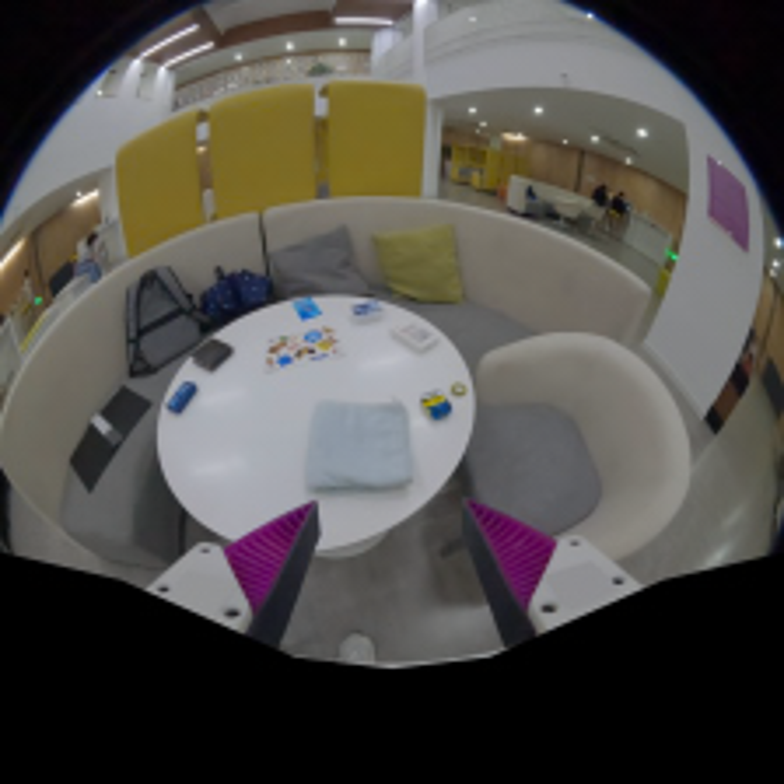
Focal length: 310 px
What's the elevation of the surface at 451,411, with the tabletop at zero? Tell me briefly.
It's 0.0 centimeters up.
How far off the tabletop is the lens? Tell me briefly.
The camera is at 52.0 centimeters.
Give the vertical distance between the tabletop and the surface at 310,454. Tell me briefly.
Its height is 1.6 centimeters.
